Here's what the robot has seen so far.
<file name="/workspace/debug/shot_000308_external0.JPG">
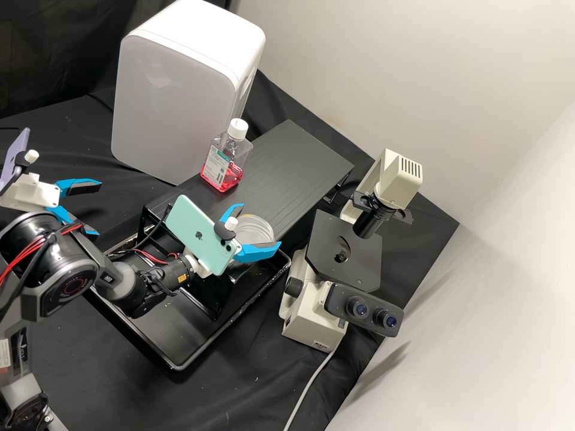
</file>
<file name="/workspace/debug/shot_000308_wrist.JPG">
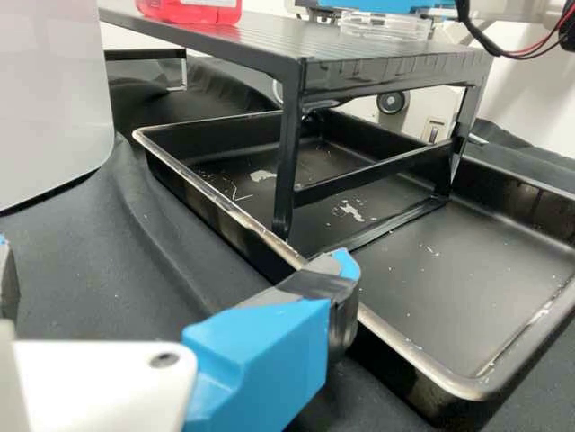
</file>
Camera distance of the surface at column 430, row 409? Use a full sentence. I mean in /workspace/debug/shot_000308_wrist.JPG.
The distance between the lens and the surface at column 430, row 409 is 19.2 cm.
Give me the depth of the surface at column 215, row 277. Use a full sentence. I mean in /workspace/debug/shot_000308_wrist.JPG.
The camera's distance to the surface at column 215, row 277 comes out to 28.4 cm.
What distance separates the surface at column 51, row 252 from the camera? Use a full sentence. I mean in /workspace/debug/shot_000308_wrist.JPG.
The surface at column 51, row 252 sits 29.5 cm from the camera.
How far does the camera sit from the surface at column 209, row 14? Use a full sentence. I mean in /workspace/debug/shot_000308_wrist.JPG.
The surface at column 209, row 14 lies at roughly 33.0 cm from the camera.
